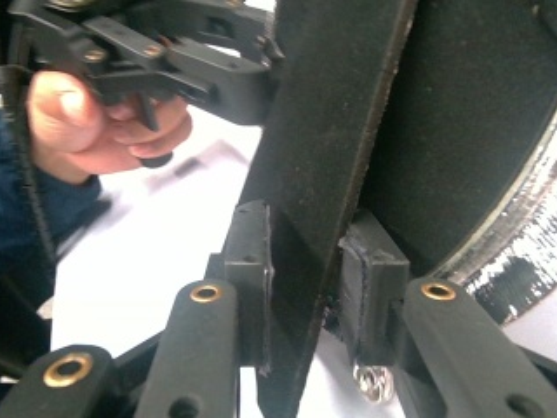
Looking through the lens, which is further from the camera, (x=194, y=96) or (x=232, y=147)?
(x=232, y=147)

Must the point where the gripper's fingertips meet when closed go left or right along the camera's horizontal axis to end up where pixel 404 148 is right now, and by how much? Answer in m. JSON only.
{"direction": "right", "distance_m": 0.026}

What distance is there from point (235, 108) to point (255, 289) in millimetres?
101

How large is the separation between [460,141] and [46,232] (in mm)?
297

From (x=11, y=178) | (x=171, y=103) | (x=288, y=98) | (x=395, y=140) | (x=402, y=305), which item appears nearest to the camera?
(x=402, y=305)

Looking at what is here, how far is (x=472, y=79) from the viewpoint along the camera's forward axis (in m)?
0.099

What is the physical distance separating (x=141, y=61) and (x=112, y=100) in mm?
28

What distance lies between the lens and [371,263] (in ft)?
0.235

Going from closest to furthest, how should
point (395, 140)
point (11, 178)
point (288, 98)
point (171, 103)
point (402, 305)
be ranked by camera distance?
point (402, 305), point (395, 140), point (288, 98), point (171, 103), point (11, 178)

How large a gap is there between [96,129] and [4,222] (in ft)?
0.437

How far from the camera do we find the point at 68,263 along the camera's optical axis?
0.277 m

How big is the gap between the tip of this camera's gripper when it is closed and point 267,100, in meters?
0.068

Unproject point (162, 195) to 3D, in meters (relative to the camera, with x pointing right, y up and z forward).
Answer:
(-0.086, 0.010, 0.280)

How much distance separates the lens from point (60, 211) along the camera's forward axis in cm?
28.8

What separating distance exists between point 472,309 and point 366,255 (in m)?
0.020

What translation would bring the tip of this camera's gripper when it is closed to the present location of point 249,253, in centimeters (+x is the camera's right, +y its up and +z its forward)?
(-1.1, -0.3, -3.5)

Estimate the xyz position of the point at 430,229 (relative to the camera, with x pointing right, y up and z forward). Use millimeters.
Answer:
(36, -5, 90)

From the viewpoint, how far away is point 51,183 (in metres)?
0.273

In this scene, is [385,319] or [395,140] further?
[395,140]

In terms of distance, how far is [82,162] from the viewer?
9.72 inches

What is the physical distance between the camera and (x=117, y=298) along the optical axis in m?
0.229

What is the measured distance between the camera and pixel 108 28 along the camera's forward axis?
0.165 meters

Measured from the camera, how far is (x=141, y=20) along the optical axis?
19.7 centimetres

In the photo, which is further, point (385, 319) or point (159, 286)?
point (159, 286)

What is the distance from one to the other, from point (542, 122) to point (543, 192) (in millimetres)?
16

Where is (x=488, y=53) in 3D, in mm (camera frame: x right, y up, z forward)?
(53, 39, 96)

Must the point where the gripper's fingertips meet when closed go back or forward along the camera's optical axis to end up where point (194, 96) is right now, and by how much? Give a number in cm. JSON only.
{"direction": "forward", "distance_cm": 4.6}
